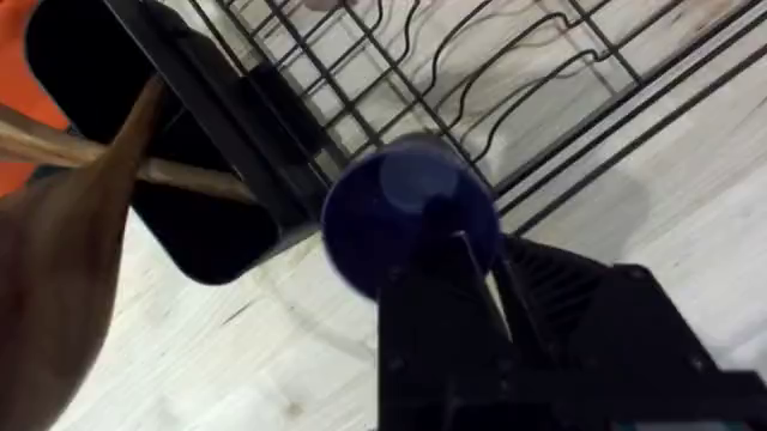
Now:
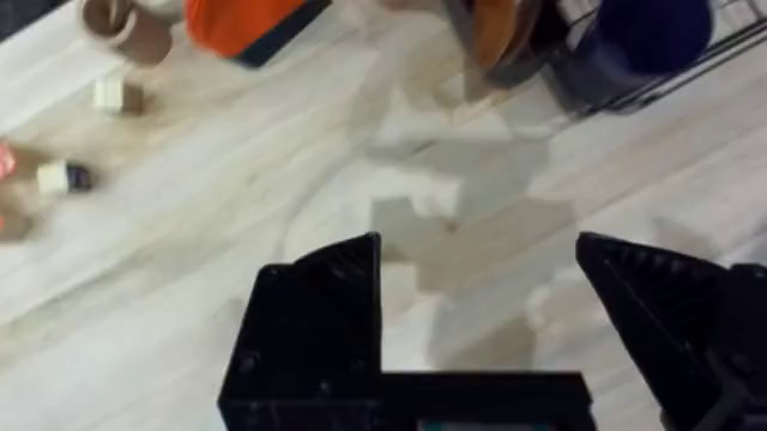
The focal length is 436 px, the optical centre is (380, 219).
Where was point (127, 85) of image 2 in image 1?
out of view
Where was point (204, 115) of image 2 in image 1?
out of view
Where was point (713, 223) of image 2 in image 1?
hidden
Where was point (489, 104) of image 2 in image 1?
[305, 249]
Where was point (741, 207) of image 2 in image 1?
hidden
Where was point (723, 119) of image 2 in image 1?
[617, 223]
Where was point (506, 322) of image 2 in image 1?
out of view
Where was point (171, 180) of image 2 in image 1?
out of view
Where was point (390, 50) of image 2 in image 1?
hidden
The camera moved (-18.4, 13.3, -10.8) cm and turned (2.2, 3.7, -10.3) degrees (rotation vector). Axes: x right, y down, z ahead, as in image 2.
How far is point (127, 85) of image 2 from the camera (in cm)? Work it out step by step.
In image 1: out of view, so can't triangulate
Depth ≈ 42.9 cm
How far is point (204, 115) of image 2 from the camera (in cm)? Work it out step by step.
In image 1: out of view, so can't triangulate
Depth ≈ 44.7 cm
